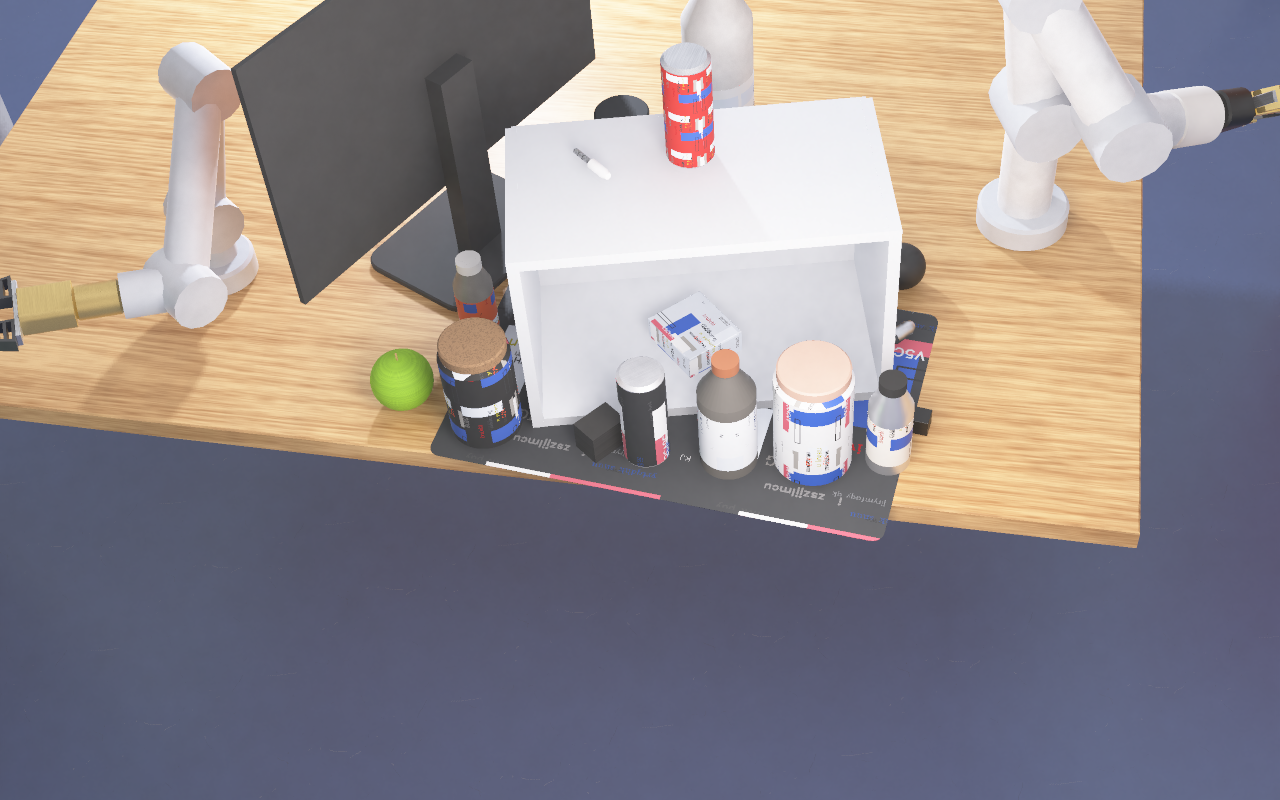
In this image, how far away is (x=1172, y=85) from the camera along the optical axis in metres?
3.437

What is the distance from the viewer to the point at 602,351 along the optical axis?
203.4 centimetres

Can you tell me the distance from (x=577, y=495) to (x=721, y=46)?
98.8 centimetres

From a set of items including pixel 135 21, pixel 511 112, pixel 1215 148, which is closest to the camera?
pixel 511 112

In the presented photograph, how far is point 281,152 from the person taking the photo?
6.005ft

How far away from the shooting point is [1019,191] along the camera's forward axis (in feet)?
6.810

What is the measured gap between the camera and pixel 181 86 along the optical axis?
6.451 feet

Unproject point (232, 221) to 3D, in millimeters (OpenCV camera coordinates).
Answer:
(-497, -218, 2097)

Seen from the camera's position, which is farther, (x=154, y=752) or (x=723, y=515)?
(x=723, y=515)

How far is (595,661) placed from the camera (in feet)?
8.610

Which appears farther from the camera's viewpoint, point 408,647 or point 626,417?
point 408,647

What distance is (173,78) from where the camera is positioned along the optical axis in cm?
197.5

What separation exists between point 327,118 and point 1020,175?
0.818 m

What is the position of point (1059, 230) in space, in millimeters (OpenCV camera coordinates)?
(515, -208, 2110)

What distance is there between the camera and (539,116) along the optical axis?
92.62 inches

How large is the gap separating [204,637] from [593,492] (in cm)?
66.1

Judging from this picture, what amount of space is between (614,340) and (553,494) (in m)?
0.840
